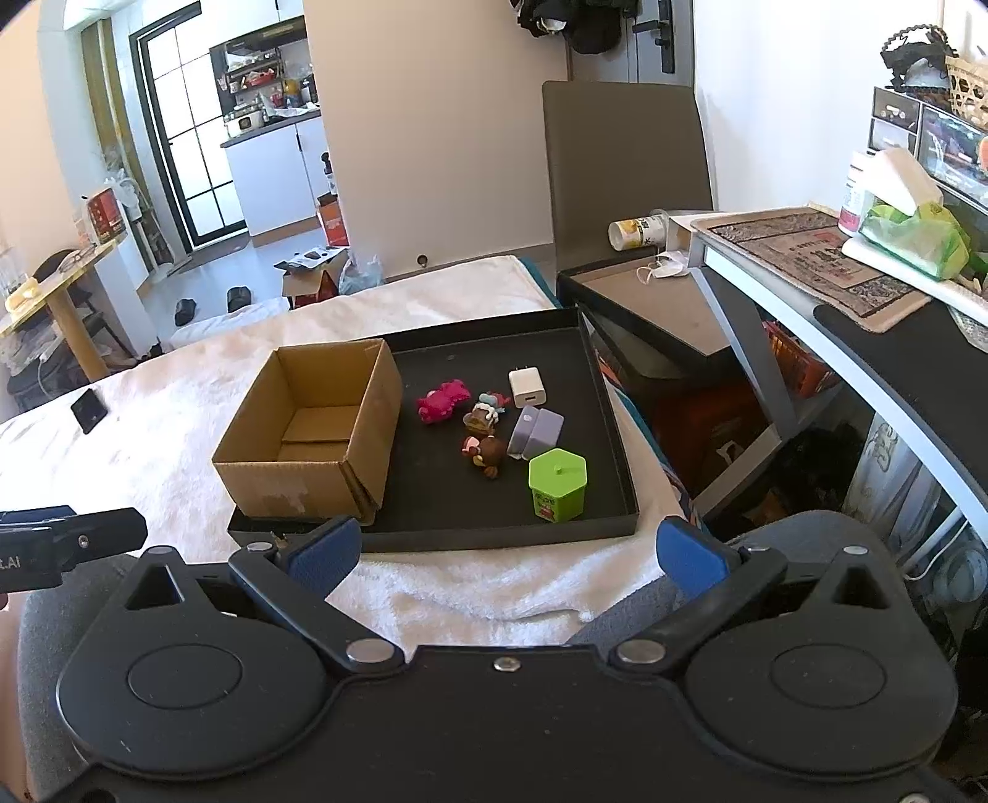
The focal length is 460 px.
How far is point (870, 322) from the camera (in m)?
0.236
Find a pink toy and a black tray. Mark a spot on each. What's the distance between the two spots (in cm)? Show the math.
Pink toy: at (442, 400), depth ≈ 52.8 cm
Black tray: at (609, 420), depth ≈ 50.7 cm
Offset in the image plane ≈ 19.1 cm
Depth offset = 52.8 - 50.7 = 2.1 cm
Straight-line distance = √(offset in the image plane² + depth offset²) = √(19.1² + 2.1²) = 19.2 cm
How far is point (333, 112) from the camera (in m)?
1.291
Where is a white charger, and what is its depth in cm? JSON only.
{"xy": [525, 386], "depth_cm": 54.4}
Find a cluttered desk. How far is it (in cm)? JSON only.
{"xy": [822, 260], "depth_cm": 31.3}
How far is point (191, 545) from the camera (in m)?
0.419
